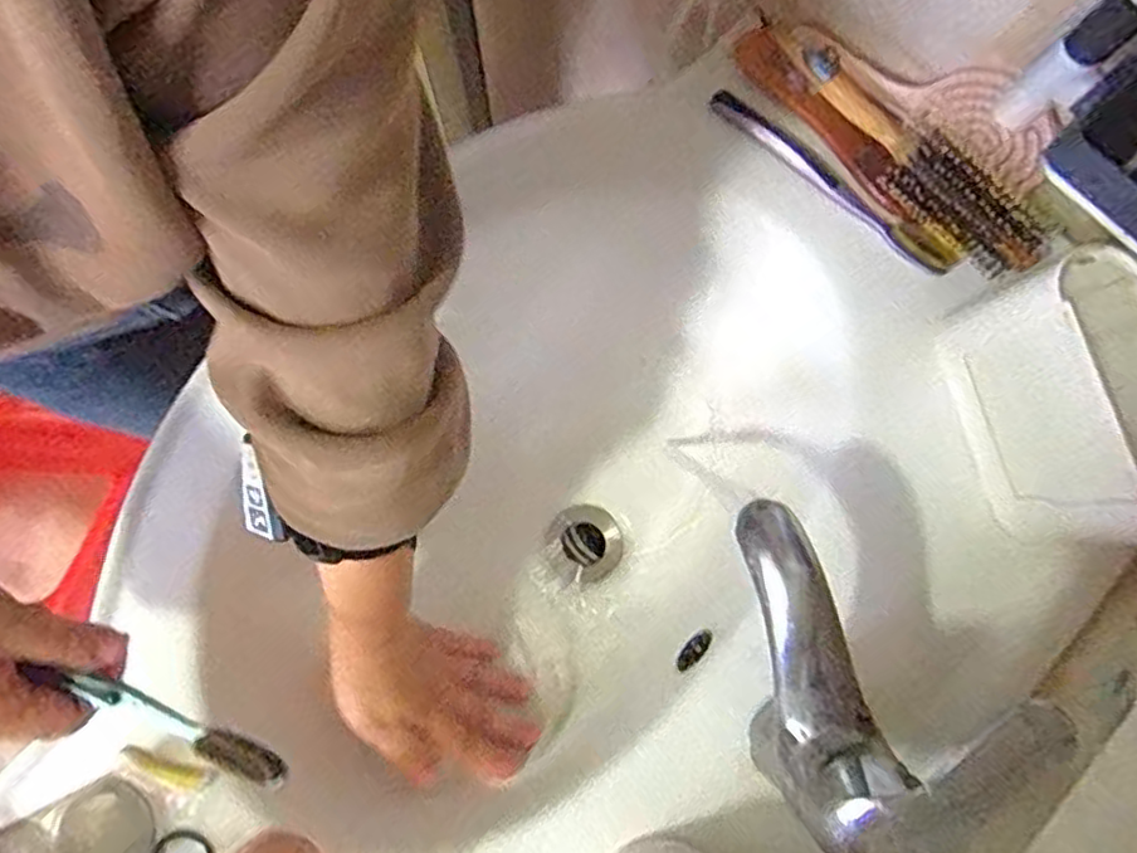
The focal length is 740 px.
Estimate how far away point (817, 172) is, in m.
0.443
